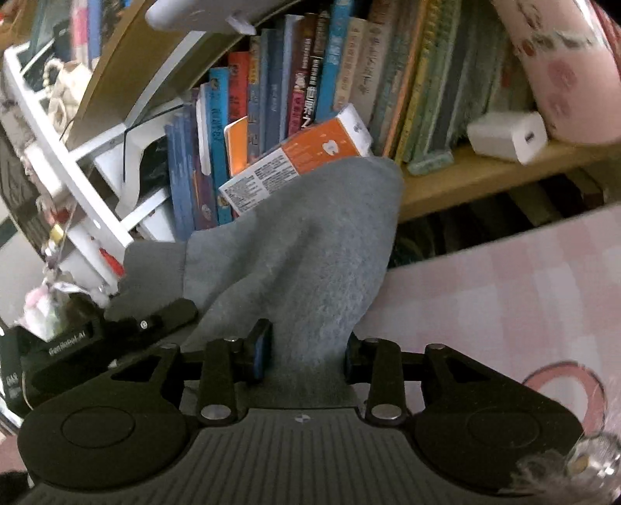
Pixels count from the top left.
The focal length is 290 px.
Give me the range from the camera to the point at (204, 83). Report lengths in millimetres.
269 millimetres
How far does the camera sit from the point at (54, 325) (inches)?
16.6 inches
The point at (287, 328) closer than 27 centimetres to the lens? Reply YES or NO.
YES
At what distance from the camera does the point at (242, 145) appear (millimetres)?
297 millimetres
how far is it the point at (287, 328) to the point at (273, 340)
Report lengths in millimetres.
8 millimetres
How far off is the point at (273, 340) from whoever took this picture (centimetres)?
11.7 centimetres
